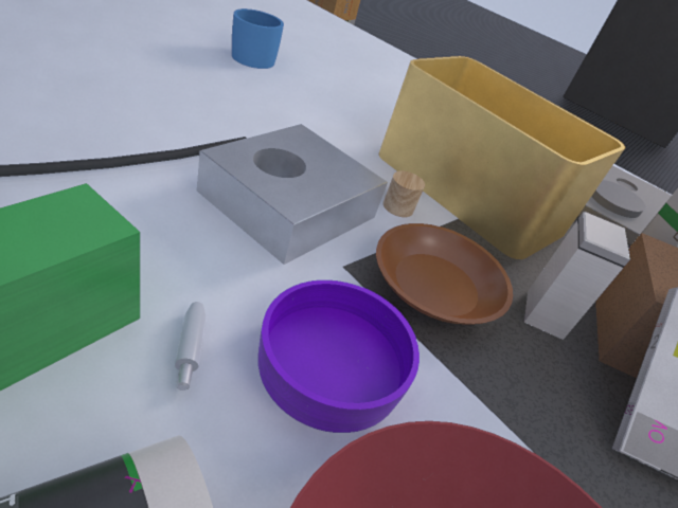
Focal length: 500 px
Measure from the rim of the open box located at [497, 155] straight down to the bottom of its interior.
around 74 mm
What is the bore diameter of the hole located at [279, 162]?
around 33 mm
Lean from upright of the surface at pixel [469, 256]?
around 45 degrees
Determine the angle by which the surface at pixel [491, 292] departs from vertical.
around 49 degrees
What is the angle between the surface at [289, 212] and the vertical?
around 89 degrees
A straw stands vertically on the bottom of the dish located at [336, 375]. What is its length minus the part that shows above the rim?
around 16 mm
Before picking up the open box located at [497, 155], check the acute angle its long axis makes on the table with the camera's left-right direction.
around 49 degrees
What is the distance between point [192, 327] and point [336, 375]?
around 68 mm
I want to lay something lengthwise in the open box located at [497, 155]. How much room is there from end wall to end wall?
around 141 mm
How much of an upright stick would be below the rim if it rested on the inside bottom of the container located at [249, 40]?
around 32 mm
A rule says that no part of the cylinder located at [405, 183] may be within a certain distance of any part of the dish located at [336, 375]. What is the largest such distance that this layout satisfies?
around 106 mm
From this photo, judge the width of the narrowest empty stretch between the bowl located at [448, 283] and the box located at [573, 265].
around 14 mm
